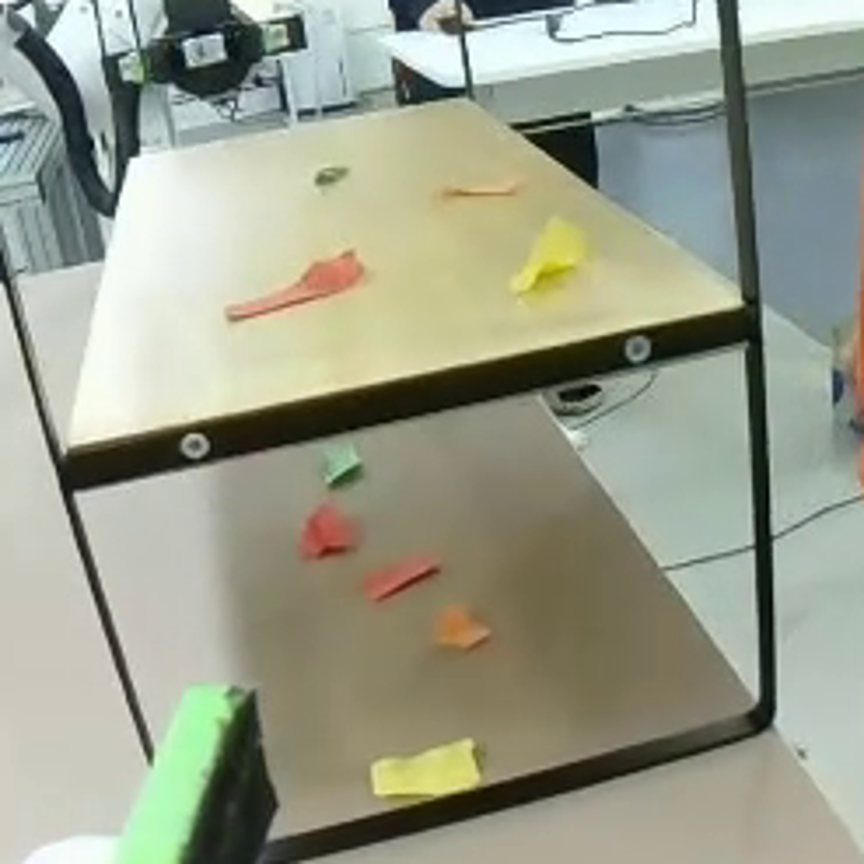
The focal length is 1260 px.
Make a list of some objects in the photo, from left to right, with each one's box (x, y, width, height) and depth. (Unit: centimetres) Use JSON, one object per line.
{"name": "red paper scrap", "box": [224, 252, 140, 70], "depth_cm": 42.6}
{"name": "red paper scrap", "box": [301, 500, 59, 60], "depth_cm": 59.6}
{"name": "yellow paper scrap", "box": [371, 738, 112, 63], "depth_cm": 42.1}
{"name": "orange paper scrap", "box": [434, 605, 59, 46], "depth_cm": 51.1}
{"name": "yellow paper scrap", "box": [511, 217, 77, 77], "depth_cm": 42.2}

